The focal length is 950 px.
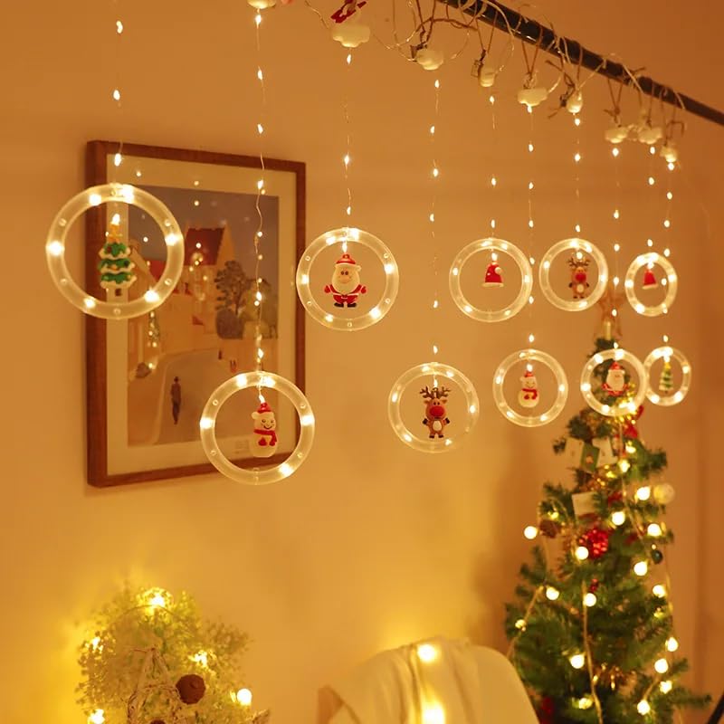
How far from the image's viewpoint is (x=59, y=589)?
222 cm

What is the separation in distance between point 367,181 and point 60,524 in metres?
1.30

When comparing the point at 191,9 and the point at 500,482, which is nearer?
the point at 191,9

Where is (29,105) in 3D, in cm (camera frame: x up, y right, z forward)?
(57, -75, 212)

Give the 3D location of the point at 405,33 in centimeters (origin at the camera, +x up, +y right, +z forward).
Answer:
(98, 13, 283)

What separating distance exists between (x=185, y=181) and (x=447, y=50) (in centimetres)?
110

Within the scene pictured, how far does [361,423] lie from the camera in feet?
9.23

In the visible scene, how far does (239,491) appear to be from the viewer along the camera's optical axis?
253cm

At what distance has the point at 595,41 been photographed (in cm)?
351

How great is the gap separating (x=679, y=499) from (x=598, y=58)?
228 cm

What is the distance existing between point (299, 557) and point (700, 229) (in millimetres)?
2380

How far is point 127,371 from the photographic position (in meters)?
2.28

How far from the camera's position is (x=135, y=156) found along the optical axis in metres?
2.27

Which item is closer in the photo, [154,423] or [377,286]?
[154,423]

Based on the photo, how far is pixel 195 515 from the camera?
8.05 feet

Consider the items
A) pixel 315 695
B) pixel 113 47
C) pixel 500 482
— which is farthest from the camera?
pixel 500 482

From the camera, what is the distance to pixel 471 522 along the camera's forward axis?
10.3 ft

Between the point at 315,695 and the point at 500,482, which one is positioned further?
the point at 500,482

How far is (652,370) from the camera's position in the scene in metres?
3.84

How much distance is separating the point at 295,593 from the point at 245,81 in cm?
141

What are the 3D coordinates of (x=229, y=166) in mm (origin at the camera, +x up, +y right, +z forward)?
(503, -342, 2436)

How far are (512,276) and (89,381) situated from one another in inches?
61.9

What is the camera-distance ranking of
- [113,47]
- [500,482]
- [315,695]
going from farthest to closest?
[500,482] > [315,695] > [113,47]
